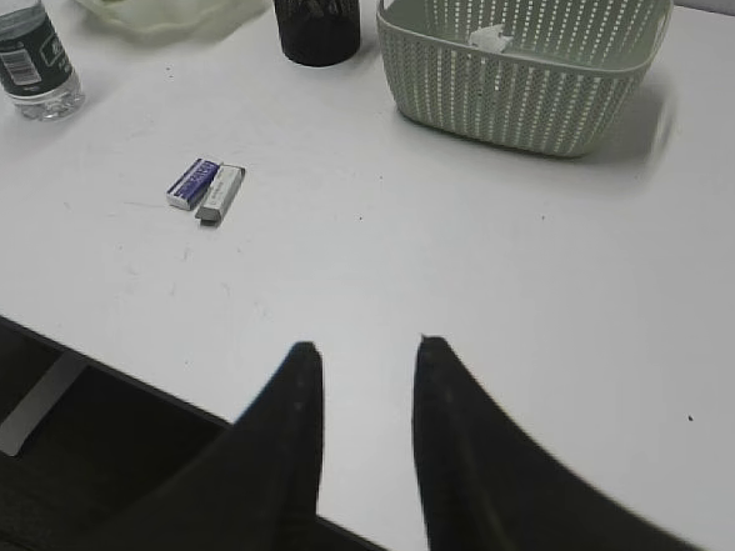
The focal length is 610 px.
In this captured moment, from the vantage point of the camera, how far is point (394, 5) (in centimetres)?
48.4

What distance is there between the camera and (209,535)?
6.3 centimetres

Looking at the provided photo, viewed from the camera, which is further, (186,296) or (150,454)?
(150,454)

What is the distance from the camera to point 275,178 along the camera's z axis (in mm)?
477

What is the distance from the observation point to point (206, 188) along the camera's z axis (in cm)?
47.2

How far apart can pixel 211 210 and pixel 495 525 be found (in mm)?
409

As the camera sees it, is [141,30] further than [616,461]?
Yes

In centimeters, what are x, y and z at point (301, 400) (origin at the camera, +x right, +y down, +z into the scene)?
(-1.0, 1.9, 9.4)

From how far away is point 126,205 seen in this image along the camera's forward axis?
1.534 ft

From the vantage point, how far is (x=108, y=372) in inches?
15.18

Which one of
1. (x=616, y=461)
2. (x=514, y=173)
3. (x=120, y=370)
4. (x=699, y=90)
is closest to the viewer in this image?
(x=616, y=461)

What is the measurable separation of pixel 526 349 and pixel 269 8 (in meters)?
0.451

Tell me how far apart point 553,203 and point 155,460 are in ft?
2.982

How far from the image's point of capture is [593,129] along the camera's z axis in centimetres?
44.1

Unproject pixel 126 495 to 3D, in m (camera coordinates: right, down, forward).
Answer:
(-0.409, 0.374, 1.068)

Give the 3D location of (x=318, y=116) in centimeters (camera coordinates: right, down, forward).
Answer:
(-4.2, -13.5, 52.0)

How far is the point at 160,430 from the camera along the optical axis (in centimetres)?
113.3

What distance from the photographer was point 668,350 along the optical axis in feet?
1.217

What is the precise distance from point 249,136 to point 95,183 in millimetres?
125

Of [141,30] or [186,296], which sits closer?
[186,296]

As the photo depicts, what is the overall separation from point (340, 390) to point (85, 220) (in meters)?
0.241

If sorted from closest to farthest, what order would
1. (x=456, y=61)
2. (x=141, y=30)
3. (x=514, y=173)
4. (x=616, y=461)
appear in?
(x=616, y=461) → (x=456, y=61) → (x=514, y=173) → (x=141, y=30)

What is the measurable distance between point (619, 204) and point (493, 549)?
1.405 feet
